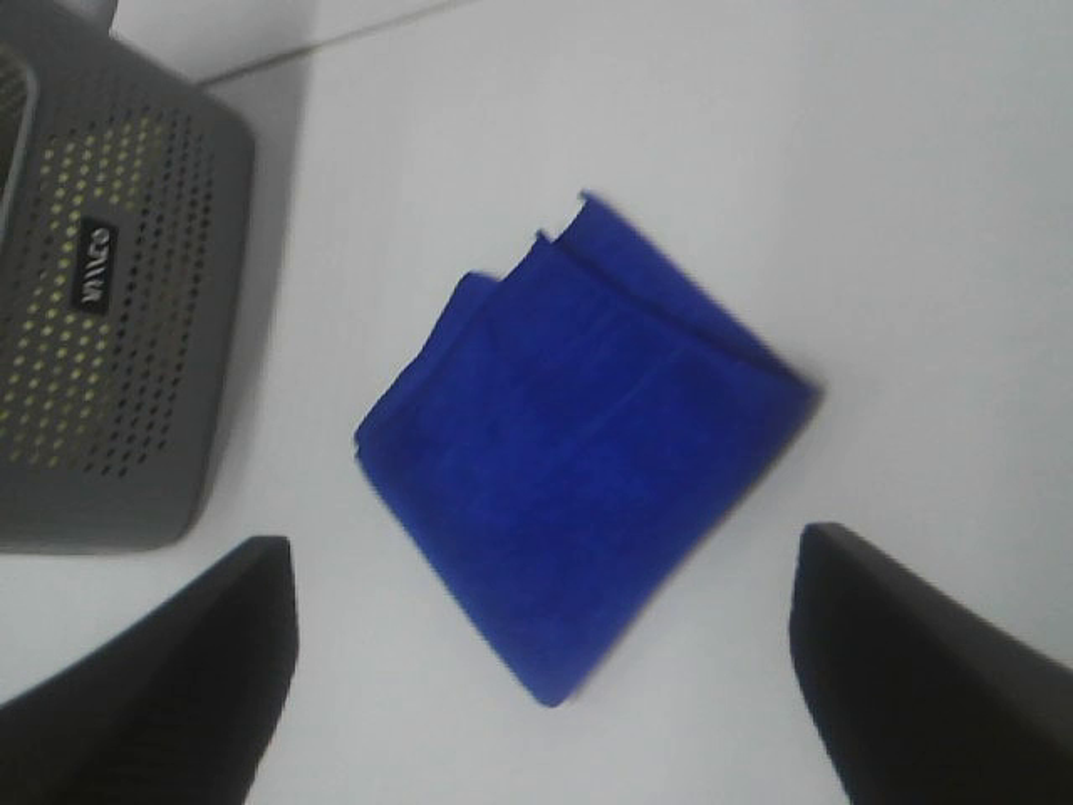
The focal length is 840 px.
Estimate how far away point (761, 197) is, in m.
0.384
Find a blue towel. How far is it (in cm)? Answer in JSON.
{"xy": [582, 411], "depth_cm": 38.0}
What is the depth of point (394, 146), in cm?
50.0
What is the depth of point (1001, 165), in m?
0.336
